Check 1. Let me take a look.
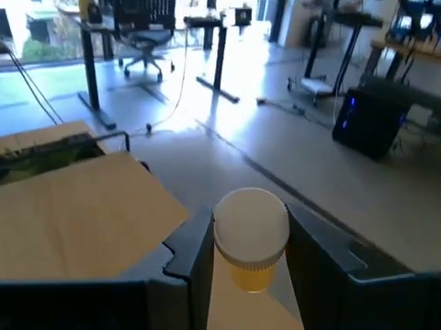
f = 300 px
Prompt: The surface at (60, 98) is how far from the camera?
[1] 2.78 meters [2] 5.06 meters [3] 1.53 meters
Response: [1]

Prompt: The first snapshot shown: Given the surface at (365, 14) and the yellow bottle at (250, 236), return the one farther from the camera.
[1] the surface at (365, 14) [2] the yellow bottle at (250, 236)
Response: [1]

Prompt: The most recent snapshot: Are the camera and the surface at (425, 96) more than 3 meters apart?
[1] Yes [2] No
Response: [2]

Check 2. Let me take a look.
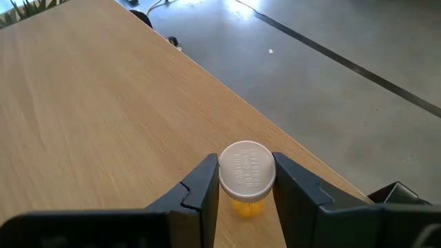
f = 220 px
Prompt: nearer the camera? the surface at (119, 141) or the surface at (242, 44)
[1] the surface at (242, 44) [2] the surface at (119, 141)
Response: [2]

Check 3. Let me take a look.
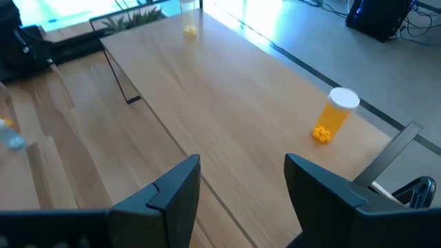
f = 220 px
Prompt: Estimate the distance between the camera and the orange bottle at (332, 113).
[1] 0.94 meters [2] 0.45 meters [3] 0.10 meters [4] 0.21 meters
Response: [4]

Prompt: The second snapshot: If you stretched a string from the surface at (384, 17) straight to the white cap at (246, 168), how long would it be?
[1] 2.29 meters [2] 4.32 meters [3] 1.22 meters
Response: [1]

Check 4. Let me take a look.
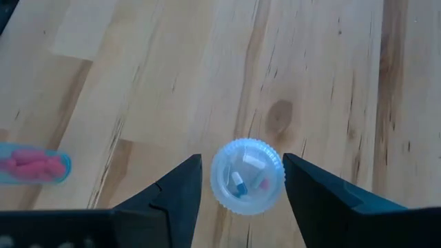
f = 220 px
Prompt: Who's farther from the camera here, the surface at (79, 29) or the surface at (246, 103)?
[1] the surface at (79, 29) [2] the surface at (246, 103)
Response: [1]

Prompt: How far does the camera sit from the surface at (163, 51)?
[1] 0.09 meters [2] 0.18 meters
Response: [2]

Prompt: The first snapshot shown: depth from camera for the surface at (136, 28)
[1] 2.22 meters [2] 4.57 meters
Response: [1]

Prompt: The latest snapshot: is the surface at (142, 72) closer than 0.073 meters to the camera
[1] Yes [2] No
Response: [2]

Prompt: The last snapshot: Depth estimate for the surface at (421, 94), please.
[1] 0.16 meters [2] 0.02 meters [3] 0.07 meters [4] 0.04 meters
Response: [1]

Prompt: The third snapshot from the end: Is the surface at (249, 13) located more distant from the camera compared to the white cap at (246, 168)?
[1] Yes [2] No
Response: [1]

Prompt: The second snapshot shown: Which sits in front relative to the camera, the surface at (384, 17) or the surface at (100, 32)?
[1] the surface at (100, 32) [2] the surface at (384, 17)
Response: [1]

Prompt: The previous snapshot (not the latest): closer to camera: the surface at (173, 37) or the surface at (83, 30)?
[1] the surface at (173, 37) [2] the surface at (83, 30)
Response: [1]

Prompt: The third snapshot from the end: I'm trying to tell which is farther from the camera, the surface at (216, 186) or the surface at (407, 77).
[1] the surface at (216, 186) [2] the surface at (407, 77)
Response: [2]

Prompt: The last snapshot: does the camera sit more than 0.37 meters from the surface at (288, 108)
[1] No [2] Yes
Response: [1]

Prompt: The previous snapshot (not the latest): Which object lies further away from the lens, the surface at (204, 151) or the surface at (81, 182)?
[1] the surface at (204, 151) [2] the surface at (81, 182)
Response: [2]

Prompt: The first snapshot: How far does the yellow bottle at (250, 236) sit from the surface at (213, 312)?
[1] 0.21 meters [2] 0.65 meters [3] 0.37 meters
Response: [1]

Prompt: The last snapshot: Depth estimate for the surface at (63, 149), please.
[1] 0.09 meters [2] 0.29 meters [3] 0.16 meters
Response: [3]

